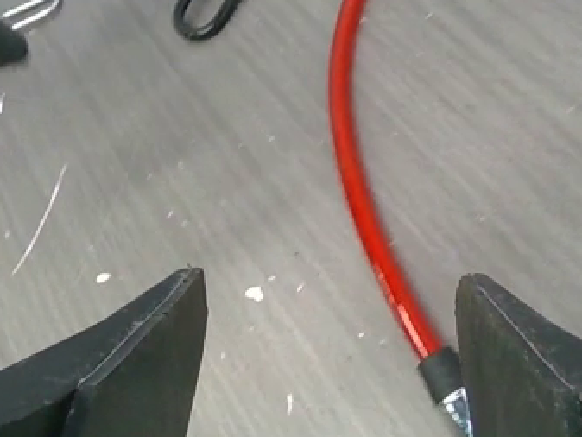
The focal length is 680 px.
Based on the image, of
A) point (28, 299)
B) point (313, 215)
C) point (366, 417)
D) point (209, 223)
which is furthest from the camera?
point (28, 299)

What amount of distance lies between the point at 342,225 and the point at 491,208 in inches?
3.21

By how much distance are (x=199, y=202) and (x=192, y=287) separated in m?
0.284

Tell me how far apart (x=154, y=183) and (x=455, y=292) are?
0.681ft

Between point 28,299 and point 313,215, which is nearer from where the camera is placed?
point 313,215

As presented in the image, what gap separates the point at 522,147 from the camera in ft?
1.156

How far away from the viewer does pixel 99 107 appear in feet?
1.599

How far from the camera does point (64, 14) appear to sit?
0.544 metres

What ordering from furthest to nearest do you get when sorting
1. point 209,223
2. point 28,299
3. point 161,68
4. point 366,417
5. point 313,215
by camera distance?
point 161,68, point 28,299, point 209,223, point 313,215, point 366,417

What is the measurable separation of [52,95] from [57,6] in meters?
0.088

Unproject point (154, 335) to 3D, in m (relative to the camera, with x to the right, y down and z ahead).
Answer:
(-0.022, 0.019, 0.111)

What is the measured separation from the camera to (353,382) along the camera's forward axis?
1.122ft

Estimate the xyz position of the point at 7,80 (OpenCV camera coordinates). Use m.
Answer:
(-0.219, -0.107, 0.539)

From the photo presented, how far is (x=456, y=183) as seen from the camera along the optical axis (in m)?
0.360

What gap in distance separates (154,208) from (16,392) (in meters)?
0.357

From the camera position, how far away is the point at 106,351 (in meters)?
0.098

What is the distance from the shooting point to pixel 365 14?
1.401 ft

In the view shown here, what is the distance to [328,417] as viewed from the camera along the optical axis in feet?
1.117

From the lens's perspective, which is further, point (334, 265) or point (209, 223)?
point (209, 223)

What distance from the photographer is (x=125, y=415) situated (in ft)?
0.320

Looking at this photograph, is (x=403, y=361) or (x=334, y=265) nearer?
(x=403, y=361)

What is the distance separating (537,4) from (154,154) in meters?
0.256

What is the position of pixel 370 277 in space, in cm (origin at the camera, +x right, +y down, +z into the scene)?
(4.3, 3.1, 35.9)
